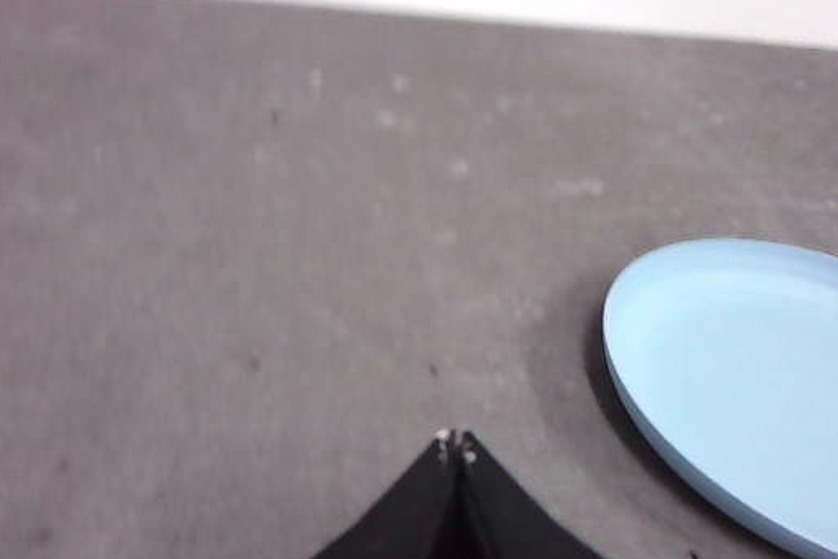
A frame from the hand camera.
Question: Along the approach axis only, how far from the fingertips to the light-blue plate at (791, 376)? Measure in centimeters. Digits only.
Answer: 21.0

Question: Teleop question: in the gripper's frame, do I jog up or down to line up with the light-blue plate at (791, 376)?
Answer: down

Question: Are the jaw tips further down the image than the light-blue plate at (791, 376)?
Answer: yes

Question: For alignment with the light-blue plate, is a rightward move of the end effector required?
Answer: yes

